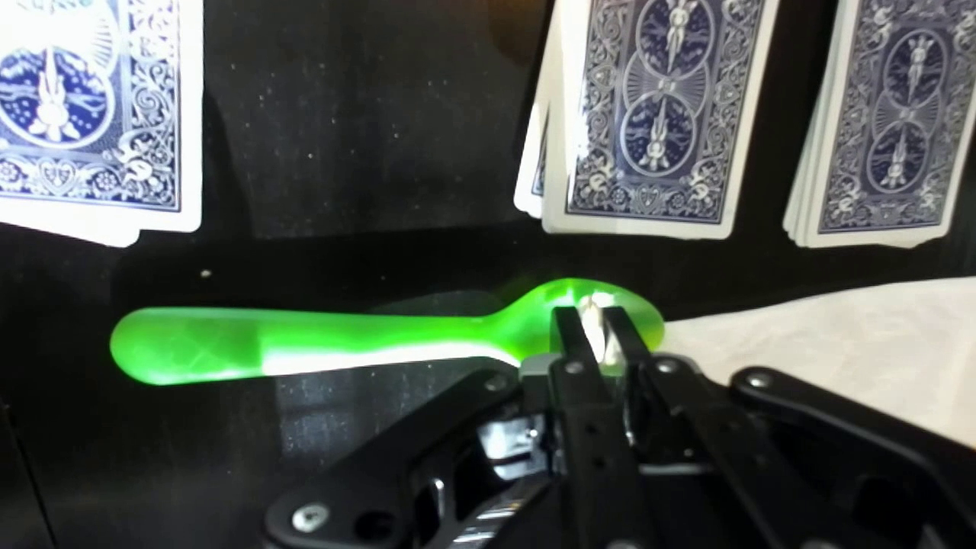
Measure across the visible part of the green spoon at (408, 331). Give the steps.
Actual size ≈ 15.7 cm
Endpoints: (111, 352), (658, 314)
Apparent size = √((658 − 111)² + (352 − 314)²) = 548 px
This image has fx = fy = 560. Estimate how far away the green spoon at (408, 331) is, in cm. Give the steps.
Depth = focal length × actual size ÷ apparent size = 560 × 15.7 ÷ 548 = 16.0 cm
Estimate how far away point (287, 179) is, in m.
0.153
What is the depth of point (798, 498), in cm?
7.8
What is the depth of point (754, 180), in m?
0.186
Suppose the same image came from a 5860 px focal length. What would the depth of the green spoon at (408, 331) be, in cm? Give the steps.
Depth = focal length × actual size ÷ apparent size = 5860 × 15.7 ÷ 548 = 167.9 cm
